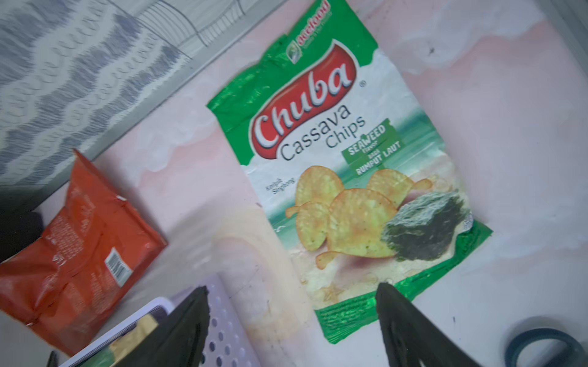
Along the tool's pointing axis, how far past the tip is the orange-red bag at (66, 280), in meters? ~0.162m.
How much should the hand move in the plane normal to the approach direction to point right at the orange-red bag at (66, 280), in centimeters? Left 36.5cm; down 19.7cm.
